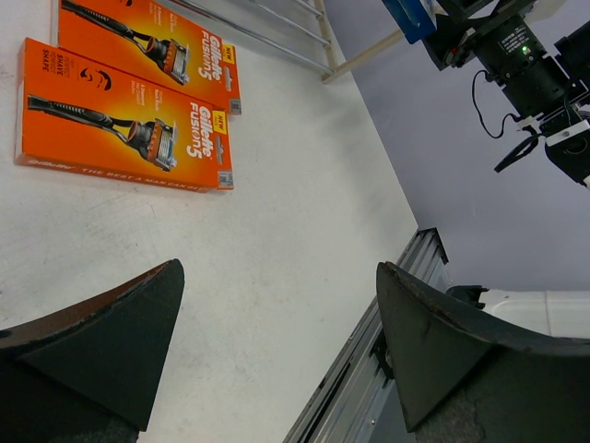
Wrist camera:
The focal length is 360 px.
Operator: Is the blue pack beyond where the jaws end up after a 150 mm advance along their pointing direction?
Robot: yes
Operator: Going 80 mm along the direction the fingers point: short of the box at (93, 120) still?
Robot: yes
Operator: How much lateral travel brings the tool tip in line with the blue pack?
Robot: right 139 mm
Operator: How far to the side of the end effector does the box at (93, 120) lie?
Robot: left 166 mm
